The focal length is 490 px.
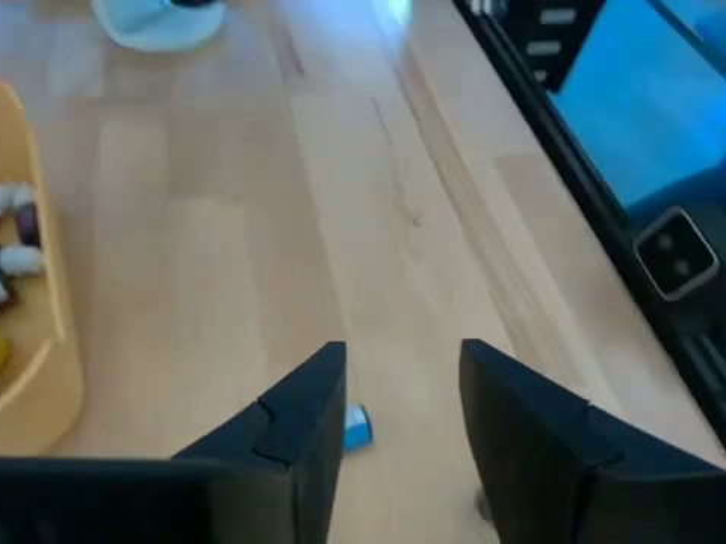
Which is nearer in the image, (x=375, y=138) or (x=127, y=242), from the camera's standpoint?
(x=127, y=242)

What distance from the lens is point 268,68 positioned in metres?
0.417

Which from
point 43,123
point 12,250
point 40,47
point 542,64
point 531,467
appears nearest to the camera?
point 531,467

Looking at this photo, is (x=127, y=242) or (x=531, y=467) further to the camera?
(x=127, y=242)

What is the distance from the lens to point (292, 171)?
1.160 ft

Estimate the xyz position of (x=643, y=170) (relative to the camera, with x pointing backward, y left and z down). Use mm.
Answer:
(-1370, -769, -280)

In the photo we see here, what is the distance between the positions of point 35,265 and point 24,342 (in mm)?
45

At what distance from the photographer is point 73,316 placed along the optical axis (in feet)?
0.887

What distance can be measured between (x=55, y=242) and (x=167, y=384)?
0.098 meters

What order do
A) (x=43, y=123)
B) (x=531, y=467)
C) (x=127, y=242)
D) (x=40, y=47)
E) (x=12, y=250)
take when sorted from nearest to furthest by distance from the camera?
1. (x=531, y=467)
2. (x=12, y=250)
3. (x=127, y=242)
4. (x=43, y=123)
5. (x=40, y=47)

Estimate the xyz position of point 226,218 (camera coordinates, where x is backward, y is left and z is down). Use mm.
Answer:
(-323, 91, -36)

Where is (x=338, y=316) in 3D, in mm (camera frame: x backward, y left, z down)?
(-294, 15, 27)

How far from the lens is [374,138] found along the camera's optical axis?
1.262 ft

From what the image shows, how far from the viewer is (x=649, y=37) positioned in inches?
71.05

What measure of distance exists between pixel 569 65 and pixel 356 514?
66.7cm

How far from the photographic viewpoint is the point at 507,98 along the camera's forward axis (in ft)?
1.429

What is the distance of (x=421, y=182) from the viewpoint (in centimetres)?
36.5

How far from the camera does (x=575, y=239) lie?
0.354 meters

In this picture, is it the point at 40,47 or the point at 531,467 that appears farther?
the point at 40,47

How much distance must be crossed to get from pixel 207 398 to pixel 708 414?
28.7 cm

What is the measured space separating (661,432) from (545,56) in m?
0.542

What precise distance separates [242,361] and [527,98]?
1.063 feet

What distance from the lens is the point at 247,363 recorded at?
0.270 metres
